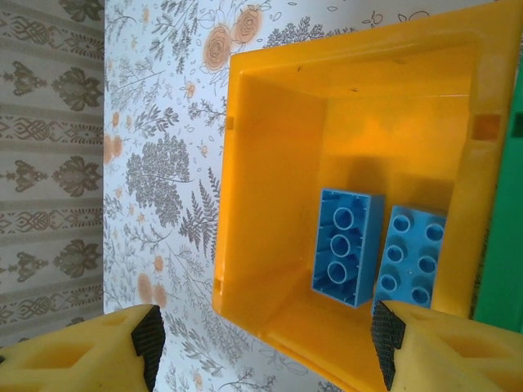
With col = int(2 * x / width), which index would the blue lego at 351,216 get, column 1 or column 0?
A: column 1 B: column 0
-> A: column 1
Would shoving the light blue studded plastic brick at 414,234 rightward bring it closer to the middle of the picture?
A: no B: yes
-> A: no
In photo terms, if a rope tied to the light blue studded plastic brick at 414,234 is pulled leftwards, does the light blue studded plastic brick at 414,234 move away from the centre or toward the centre?
A: away from the centre B: toward the centre
-> B: toward the centre
Pushing the blue lego at 351,216 leftward: does that bring it nearer the image centre?
A: yes B: no
-> A: yes
